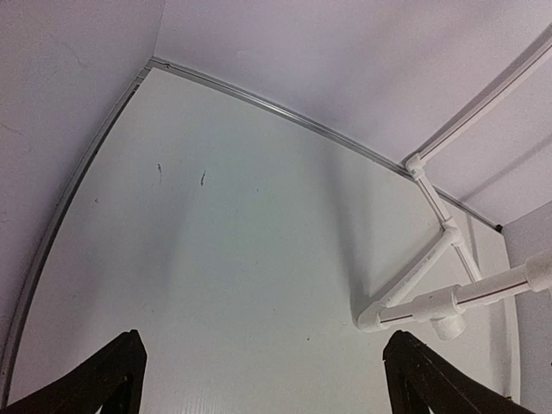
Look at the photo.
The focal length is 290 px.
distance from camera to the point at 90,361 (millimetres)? 62 mm.
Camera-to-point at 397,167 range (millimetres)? 626 mm.
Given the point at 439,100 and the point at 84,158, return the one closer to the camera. The point at 84,158.
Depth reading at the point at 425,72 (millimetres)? 440 mm.
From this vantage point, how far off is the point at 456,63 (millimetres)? 407 mm.
